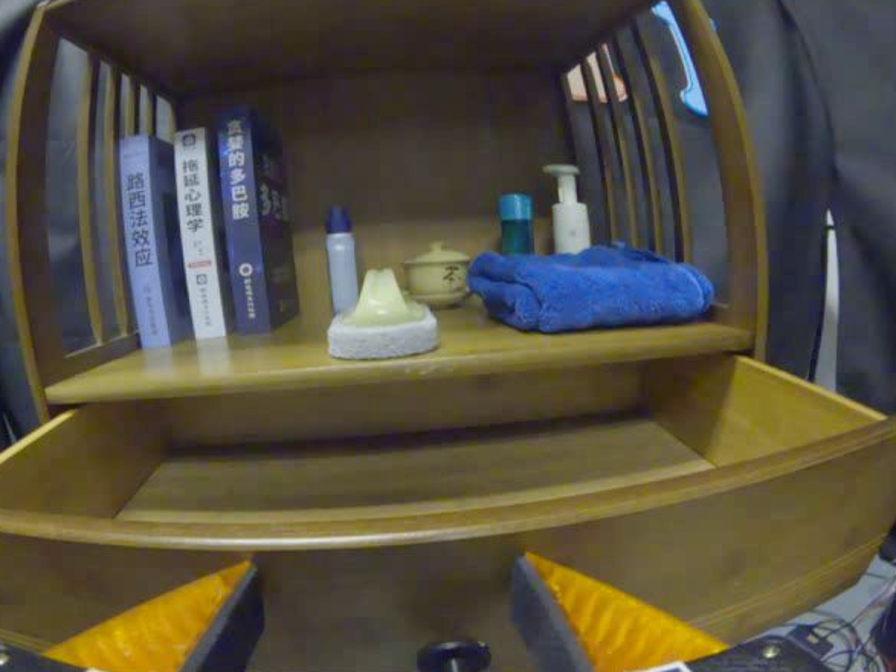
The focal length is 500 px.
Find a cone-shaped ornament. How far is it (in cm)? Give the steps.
Position in the image: (383, 319)
Endpoints: (342, 314), (434, 314)
Apparent size = 434 - 342 = 92 px
Actual size ≈ 6.2 cm
Depth = focal length · actual size / apparent size = 500 · 6.2 / 92 = 33.7 cm
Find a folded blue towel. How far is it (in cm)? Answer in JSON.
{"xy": [591, 286], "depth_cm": 34.9}
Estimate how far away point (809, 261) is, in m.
0.737
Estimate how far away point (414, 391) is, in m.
0.479
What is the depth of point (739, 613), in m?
0.160
